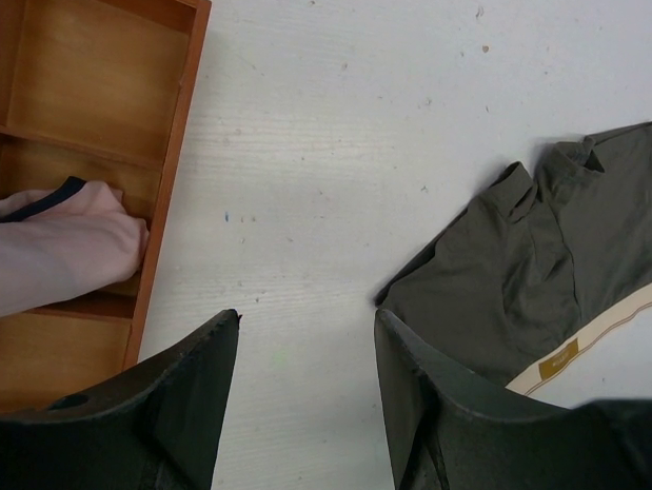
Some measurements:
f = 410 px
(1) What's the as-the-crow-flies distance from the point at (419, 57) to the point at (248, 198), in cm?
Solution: 16.9 cm
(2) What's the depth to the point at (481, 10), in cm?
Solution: 32.3 cm
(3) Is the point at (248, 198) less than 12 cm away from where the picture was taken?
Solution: No
